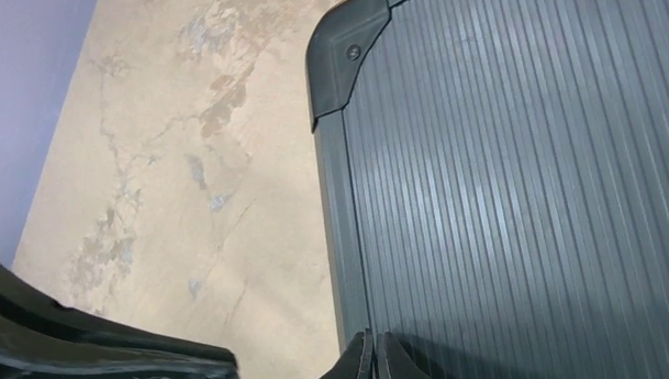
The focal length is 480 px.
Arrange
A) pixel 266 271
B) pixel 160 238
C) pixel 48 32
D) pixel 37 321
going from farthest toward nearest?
pixel 48 32, pixel 160 238, pixel 266 271, pixel 37 321

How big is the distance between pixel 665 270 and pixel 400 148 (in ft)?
0.275

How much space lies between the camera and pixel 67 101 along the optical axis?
1.923 ft

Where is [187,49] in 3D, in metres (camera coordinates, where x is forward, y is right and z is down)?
(0.439, -0.127, -0.121)

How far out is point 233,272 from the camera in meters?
0.357

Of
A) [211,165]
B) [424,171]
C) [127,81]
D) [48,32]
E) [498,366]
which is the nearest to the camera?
[498,366]

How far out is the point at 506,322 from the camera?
0.126 m

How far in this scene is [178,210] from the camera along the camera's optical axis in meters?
0.412

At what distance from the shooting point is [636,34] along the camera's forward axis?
0.383ft

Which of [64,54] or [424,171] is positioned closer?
[424,171]

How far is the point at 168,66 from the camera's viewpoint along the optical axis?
45.5 centimetres

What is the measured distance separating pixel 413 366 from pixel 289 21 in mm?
306

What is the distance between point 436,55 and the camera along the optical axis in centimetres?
15.4

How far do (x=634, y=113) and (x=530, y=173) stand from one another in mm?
30

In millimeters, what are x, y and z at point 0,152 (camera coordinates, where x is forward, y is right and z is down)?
(588, -381, -41)

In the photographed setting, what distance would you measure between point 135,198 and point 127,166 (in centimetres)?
3.7

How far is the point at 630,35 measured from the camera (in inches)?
4.63

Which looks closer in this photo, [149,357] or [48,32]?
[149,357]

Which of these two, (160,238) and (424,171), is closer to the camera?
(424,171)

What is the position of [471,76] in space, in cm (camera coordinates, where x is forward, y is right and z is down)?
(14.5, 4.2, -3.5)

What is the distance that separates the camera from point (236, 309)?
1.144 ft

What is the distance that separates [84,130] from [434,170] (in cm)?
50.4

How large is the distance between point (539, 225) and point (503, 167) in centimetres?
2.0
